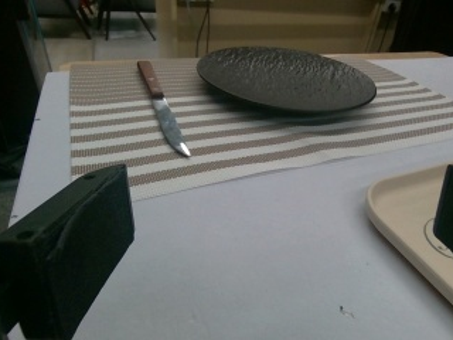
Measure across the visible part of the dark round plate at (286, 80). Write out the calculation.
Physical size ≈ 20.1 cm
Edges: (199, 63), (374, 94)
Size in pixels = √((374 − 199)² + (94 − 63)²) = 178 px
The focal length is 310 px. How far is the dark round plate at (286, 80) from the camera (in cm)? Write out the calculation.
Depth = focal length × physical size / size in pixels = 310 × 20.1 / 178 = 35.0 cm
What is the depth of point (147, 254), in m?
0.17
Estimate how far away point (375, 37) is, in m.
1.85
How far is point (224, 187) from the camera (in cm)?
21.6
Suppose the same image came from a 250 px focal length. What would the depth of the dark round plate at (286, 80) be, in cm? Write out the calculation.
Depth = focal length × physical size / size in pixels = 250 × 20.1 / 178 = 28.2 cm
